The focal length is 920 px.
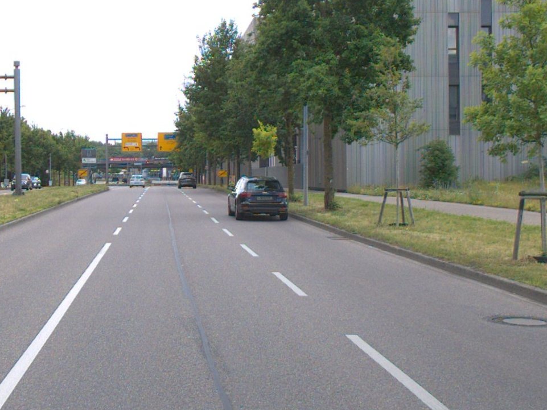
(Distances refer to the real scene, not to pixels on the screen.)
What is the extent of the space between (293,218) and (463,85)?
3740cm

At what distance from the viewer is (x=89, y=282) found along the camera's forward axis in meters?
12.8

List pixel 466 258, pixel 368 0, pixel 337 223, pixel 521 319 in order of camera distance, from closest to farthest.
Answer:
pixel 521 319 → pixel 466 258 → pixel 337 223 → pixel 368 0

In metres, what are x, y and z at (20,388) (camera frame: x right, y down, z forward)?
(-1.79, 1.24, 6.40)

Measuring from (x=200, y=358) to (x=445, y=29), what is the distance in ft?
199

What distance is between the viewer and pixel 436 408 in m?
6.26

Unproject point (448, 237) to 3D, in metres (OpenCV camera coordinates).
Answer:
(3.82, 0.68, 20.75)

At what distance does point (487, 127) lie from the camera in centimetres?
1576

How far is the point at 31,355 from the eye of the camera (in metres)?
7.59

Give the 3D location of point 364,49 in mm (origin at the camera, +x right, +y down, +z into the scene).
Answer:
(3210, -5279, 33050)

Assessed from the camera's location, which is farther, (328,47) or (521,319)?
(328,47)

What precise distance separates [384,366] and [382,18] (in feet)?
93.6

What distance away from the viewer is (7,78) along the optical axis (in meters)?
48.6

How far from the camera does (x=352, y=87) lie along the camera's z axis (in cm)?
3286

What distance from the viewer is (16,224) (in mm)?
25918

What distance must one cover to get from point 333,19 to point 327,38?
0.72m

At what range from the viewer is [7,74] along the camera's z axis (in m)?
48.7

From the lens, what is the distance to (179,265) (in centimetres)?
1554

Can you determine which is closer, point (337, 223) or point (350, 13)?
point (337, 223)

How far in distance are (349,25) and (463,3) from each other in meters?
34.5

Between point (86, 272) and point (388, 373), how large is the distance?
25.3 feet

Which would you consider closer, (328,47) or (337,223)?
(337,223)

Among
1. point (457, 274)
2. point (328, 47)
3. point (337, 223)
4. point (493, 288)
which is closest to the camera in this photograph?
point (493, 288)
